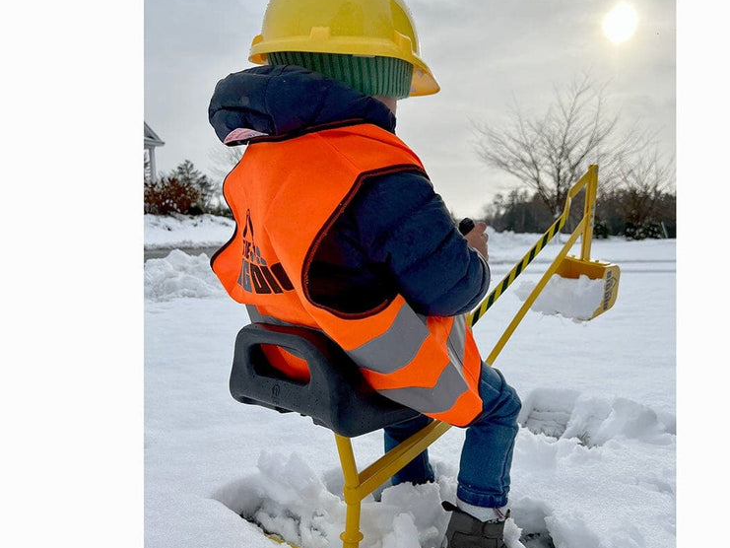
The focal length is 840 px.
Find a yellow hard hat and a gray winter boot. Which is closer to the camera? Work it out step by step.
Yellow hard hat: at (342, 19), depth ~ 110.6 cm
Gray winter boot: at (475, 537), depth ~ 127.5 cm
Depths: 110.6 < 127.5
Answer: yellow hard hat
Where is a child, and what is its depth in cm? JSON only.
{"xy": [362, 225], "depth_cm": 105.8}
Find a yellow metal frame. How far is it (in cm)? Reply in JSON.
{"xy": [413, 445], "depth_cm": 132.4}
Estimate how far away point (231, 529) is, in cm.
134.0
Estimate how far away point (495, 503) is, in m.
1.30
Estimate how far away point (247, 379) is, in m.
1.18
